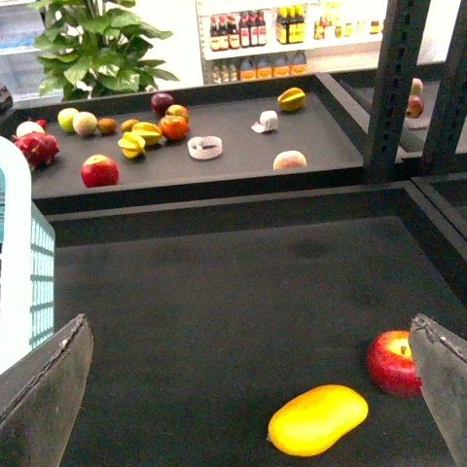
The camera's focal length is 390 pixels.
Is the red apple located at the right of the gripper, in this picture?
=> yes
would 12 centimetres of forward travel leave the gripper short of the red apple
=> yes
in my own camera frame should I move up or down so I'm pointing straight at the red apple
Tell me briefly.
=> Down, as the camera sees it.
